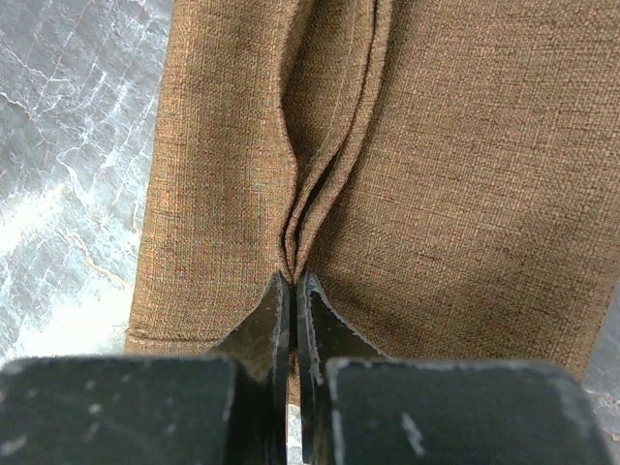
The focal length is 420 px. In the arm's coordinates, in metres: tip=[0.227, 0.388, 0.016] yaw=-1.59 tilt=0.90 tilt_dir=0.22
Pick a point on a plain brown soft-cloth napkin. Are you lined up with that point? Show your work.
Plain brown soft-cloth napkin: at (409, 145)
Where the gripper would land, going straight down: (295, 281)
Error right in the image ≈ 0.039 m
Error up in the image ≈ 0.045 m
Image right, in the arm's axes = (cos(yaw), sin(yaw)) = (cos(-1.59), sin(-1.59)) = (-0.019, -1.000)
Image up, in the arm's axes = (-sin(yaw), cos(yaw)) = (1.000, -0.019)
Move = error right × image right + error up × image up = 0.039 × (-0.019, -1.000) + 0.045 × (1.000, -0.019) = (0.044, -0.040) m
Target = tip + move = (0.227, 0.388) + (0.044, -0.040) = (0.271, 0.348) m
Length of the move = √(0.044² + (-0.040)²) = 0.059 m
Lined up (within 0.02 m)? 0.059 ≥ 0.02, so no
